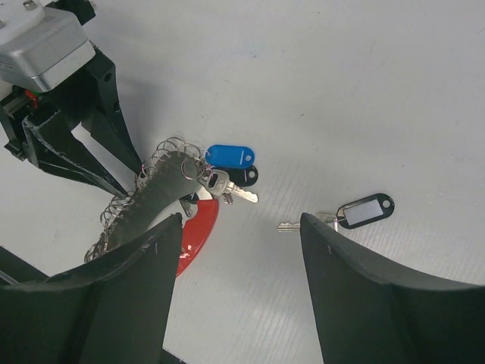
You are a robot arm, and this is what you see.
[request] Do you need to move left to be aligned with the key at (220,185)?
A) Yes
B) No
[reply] A
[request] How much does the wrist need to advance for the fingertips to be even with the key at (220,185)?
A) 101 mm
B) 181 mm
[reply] A
